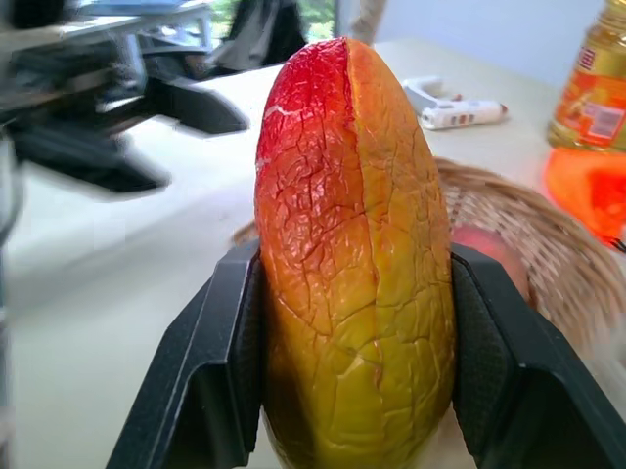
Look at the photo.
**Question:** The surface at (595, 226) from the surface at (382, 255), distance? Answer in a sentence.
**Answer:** From the surface at (595, 226) to the surface at (382, 255) it is 358 mm.

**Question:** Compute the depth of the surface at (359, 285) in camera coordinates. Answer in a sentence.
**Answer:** From where the picture was taken, the surface at (359, 285) is about 64 mm away.

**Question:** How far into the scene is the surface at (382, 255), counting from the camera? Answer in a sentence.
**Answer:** In this image, the depth of the surface at (382, 255) is roughly 65 mm.

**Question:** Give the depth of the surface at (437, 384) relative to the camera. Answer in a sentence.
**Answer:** The z-distance from the camera to the surface at (437, 384) is 67 mm.

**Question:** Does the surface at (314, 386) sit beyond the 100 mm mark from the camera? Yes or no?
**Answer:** No

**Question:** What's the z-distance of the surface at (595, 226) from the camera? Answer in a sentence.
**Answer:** Looking through the camera, the surface at (595, 226) is about 333 mm away.

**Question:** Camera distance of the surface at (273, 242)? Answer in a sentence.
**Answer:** From where the picture was taken, the surface at (273, 242) is about 73 mm away.

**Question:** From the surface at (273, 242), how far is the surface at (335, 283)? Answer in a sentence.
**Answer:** As the crow flies, the surface at (273, 242) to the surface at (335, 283) is 15 mm.

